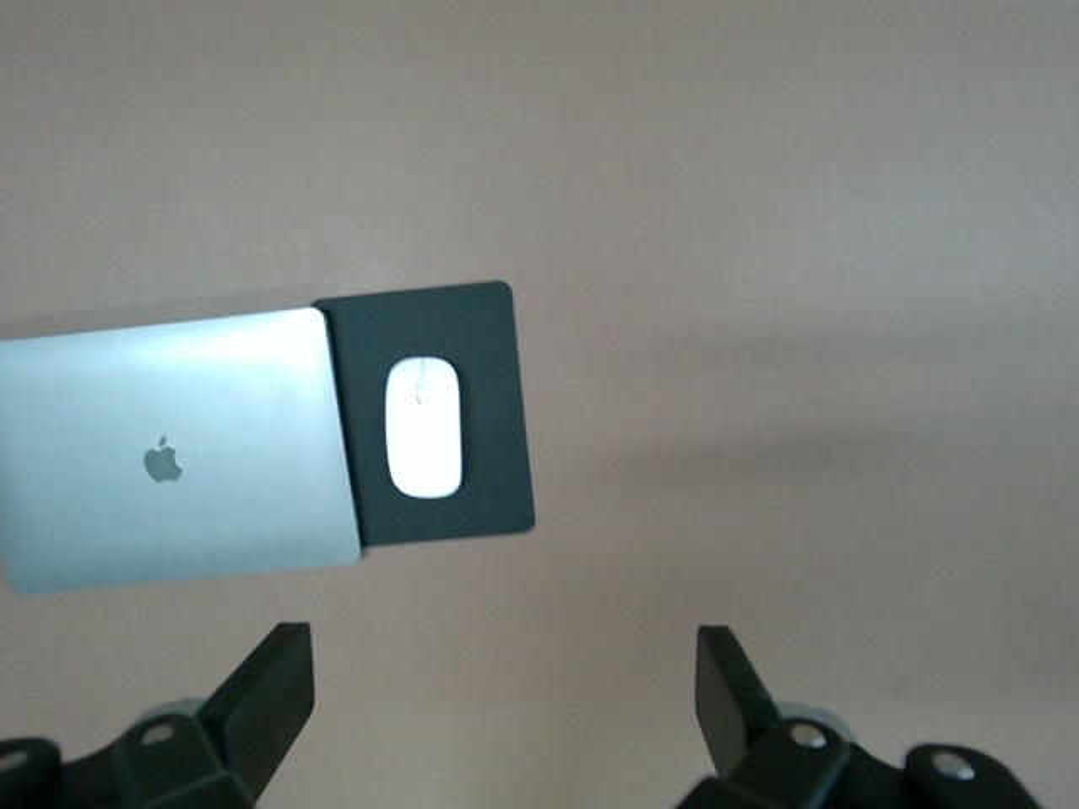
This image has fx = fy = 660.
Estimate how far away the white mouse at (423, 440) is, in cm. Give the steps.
True size ≈ 11.2 cm
Edge pixels: (420, 357), (426, 497)
Size in the image = √((426 − 420)² + (497 − 357)²) = 140 px
Depth = focal length × true size ÷ size in the image = 660 × 11.2 ÷ 140 = 52.8 cm
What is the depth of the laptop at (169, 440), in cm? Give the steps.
True size ≈ 20.9 cm
Edge pixels: (158, 326), (183, 579)
Size in the image = √((183 − 158)² + (579 − 326)²) = 254 px
Depth = focal length × true size ÷ size in the image = 660 × 20.9 ÷ 254 = 54.3 cm
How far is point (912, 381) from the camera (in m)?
0.53
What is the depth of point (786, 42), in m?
0.49
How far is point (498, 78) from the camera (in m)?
0.49
